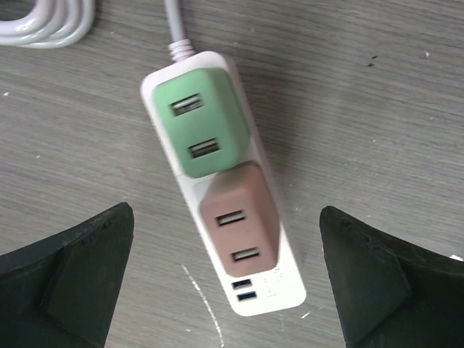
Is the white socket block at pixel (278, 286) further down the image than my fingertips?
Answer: yes
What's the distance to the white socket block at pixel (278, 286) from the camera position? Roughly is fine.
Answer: 19 cm
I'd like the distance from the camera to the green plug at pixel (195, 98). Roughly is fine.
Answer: 12 cm
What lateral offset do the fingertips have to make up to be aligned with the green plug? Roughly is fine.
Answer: left by 1 cm
